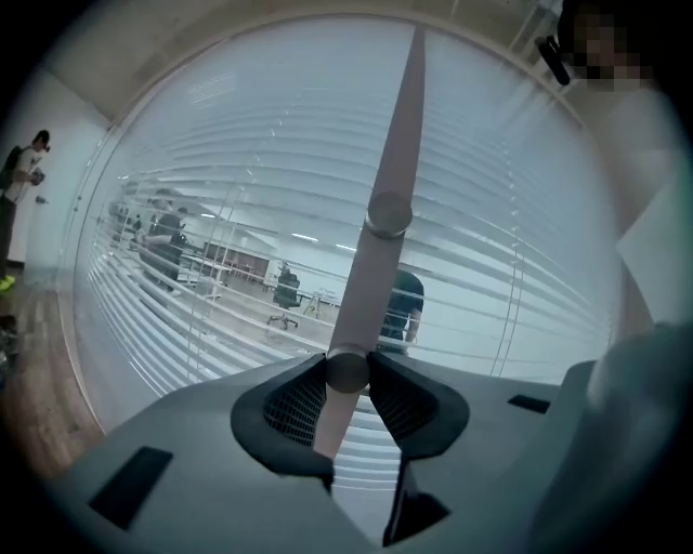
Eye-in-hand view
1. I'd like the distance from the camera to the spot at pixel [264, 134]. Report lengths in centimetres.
15.6 centimeters
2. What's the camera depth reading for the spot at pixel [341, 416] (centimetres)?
10.4 centimeters
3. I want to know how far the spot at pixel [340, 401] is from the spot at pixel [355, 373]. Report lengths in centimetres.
3.6 centimeters
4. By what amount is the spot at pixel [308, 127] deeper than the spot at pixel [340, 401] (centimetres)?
5.4 centimeters
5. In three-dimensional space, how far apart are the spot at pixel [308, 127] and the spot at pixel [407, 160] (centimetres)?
14.2 centimeters
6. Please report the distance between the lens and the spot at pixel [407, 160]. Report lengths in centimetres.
11.1 centimeters
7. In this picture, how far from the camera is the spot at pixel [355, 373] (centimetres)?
9.3 centimeters
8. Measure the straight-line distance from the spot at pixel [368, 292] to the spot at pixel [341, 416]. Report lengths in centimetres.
10.0 centimeters
